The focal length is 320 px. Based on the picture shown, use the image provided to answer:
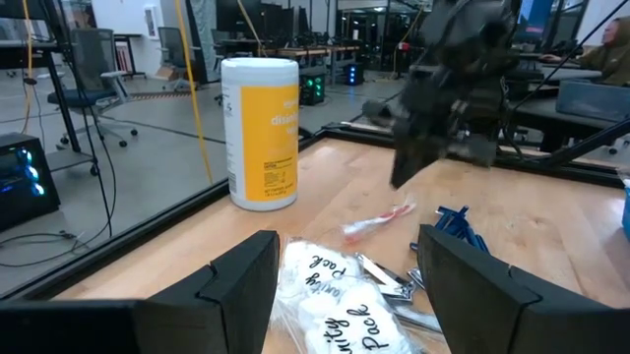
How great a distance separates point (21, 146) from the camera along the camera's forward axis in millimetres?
1878

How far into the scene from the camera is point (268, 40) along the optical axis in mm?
4272

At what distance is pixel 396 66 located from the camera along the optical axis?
4992mm

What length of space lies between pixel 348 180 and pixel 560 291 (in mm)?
540

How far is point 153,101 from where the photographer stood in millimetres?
4661

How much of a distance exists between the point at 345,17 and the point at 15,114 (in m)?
4.341

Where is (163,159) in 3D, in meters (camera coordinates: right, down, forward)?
(-1.358, -0.181, 2.802)

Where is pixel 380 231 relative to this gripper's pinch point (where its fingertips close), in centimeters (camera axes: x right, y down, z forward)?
(7.8, 5.3, 33.8)

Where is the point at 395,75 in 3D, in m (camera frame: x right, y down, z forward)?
(1.229, -1.670, 5.047)

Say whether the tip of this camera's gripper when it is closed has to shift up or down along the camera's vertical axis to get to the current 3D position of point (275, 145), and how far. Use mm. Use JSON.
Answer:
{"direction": "up", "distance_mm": 68}

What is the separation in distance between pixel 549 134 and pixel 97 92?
10.773ft

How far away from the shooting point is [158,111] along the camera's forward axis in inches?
162.43

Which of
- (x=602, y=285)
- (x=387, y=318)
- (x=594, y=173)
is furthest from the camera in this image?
(x=594, y=173)

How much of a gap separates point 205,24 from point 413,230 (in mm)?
4708

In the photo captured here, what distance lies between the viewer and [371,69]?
5.112m

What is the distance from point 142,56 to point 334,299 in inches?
233.79

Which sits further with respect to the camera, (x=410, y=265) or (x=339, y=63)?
(x=339, y=63)

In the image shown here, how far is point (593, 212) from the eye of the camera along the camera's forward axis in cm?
51.0

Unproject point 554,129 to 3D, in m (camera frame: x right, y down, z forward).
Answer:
(0.798, -0.172, 1.062)

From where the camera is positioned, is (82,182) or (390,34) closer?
(82,182)

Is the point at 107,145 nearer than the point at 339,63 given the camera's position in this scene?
Yes

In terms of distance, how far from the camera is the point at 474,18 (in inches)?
13.10

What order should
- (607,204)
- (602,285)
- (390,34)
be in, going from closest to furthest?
(602,285) < (607,204) < (390,34)

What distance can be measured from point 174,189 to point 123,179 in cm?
46.0

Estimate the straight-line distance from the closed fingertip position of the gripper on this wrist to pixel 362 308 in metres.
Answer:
0.161

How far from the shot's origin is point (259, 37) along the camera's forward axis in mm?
4153

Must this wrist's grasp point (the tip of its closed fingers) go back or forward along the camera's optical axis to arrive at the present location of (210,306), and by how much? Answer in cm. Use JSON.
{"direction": "back", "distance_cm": 5.3}
